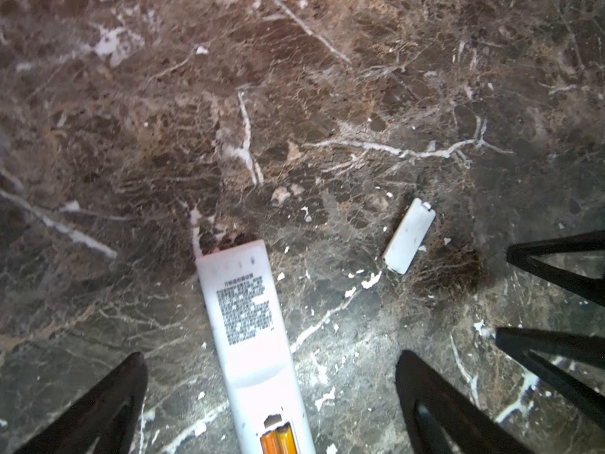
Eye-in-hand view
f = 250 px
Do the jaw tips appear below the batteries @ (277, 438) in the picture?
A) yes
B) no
B
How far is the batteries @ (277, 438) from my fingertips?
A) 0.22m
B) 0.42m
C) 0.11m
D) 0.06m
C
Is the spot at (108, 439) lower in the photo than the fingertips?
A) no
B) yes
B
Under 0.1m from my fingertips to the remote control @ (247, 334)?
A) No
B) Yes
B
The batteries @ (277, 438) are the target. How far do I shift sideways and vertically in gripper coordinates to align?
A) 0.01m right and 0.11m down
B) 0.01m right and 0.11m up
A
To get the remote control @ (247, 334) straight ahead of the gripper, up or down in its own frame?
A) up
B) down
B
